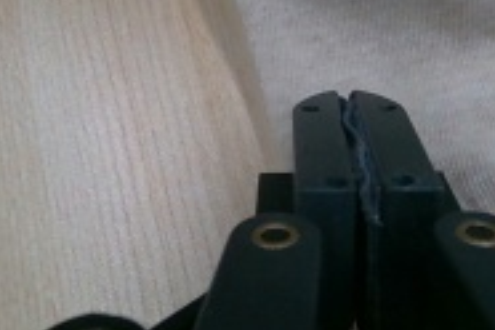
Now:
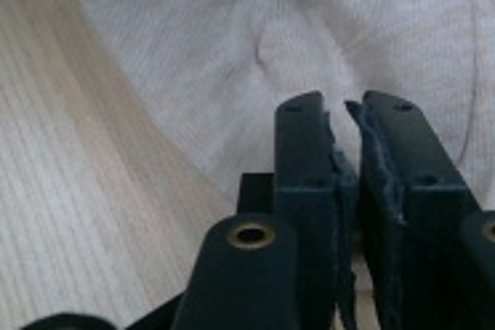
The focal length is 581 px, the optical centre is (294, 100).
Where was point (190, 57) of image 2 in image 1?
hidden
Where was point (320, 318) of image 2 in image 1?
on the gripper
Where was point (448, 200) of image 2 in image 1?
on the gripper
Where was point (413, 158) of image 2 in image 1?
on the gripper
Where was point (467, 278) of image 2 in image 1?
on the gripper
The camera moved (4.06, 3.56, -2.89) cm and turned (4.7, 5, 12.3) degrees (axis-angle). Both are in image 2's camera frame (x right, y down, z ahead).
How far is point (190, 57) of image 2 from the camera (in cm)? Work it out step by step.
Match in image 1: hidden, so can't triangulate
Estimated depth: about 11.7 cm
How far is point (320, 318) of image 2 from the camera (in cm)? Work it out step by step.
Match in image 1: it moves with the camera, so can't triangulate
Estimated depth: about 6.7 cm
